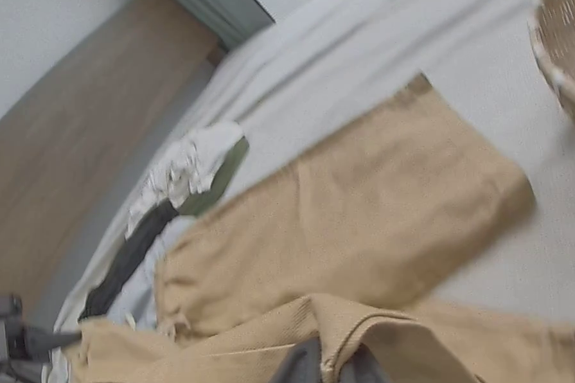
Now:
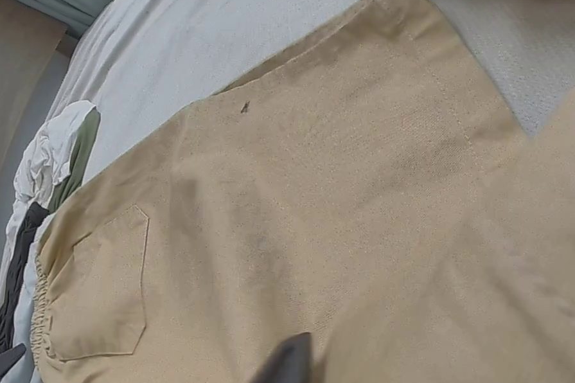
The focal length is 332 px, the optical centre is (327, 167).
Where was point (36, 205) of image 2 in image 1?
[167, 202]
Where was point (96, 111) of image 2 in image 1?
[245, 139]
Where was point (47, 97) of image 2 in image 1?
[188, 98]
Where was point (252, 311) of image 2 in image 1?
hidden
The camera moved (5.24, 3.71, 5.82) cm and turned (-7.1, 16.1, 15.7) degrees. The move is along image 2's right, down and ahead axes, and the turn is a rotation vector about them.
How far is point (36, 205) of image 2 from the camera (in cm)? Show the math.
Same point in image 1: (167, 202)
Lens distortion: too large to triangulate
Depth by eye ≈ 44.9 cm
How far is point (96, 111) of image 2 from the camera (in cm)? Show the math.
Same point in image 1: (245, 139)
Lens distortion: too large to triangulate
Depth by eye ≈ 50.1 cm
